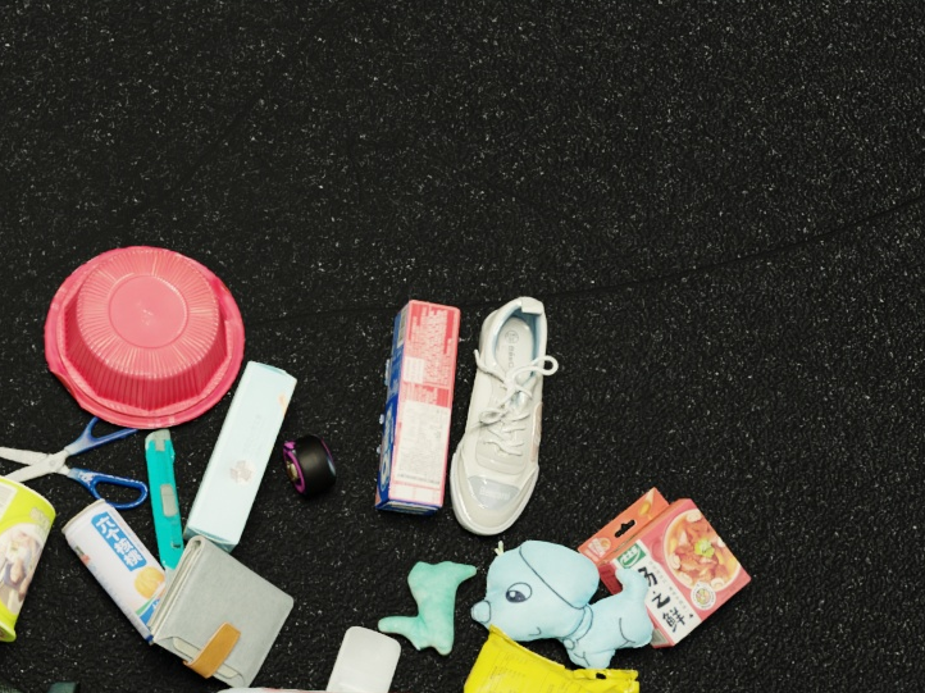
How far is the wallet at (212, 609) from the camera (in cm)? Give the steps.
Edges: (166, 582), (271, 649)
Physical size ≈ 11.2 cm
Apparent size = √((271 − 166)² + (649 − 582)²) = 125 px
Focal length ≈ 1180 px
Distance from the camera = focal length × physical size / apparent size = 1180 × 11.2 / 125 = 105.7 cm
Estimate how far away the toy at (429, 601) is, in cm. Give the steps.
Edges: (446, 561), (418, 650)
Physical size ≈ 9.0 cm
Apparent size = √((446 − 418)² + (650 − 561)²) = 93 px
Distance from the camera = focal length × physical size / apparent size = 1180 × 9.0 / 93 = 114.2 cm
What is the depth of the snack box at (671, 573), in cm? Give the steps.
Edges: (624, 510), (709, 617)
Physical size ≈ 13.7 cm
Apparent size = √((709 − 624)² + (617 − 510)²) = 137 px
Distance from the camera = focal length × physical size / apparent size = 1180 × 13.7 / 137 = 118.0 cm
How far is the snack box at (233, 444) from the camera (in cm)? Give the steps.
Edges: (273, 366), (209, 541)
Physical size ≈ 17.5 cm
Apparent size = √((273 − 209)² + (541 − 366)²) = 186 px
Distance from the camera = focal length × physical size / apparent size = 1180 × 17.5 / 186 = 111.0 cm
